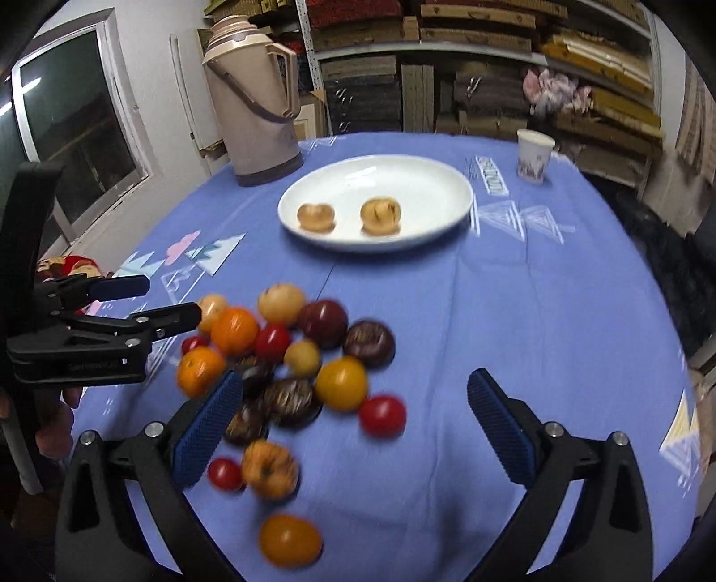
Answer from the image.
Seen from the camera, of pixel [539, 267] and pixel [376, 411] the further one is pixel [539, 267].
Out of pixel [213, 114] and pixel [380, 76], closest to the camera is pixel [380, 76].
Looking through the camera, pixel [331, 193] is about 0.41 meters away.
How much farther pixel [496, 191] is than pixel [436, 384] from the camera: 0.18 meters.
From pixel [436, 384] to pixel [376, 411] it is 0.06 meters.
